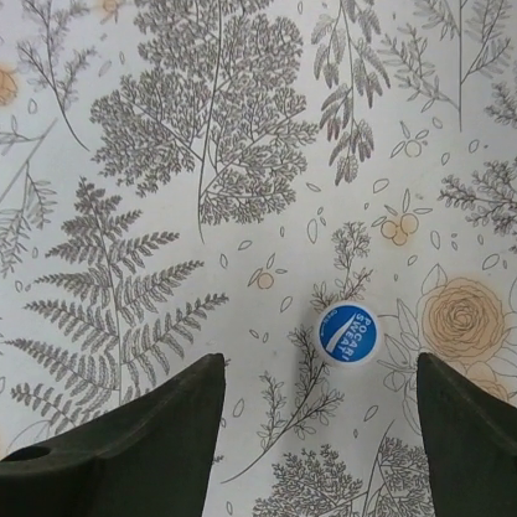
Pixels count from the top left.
> I'm about to grab the blue cap. How wide is it?
My estimate is 0.028 m.
> Estimate the camera's range to the blue cap.
0.209 m from the camera.
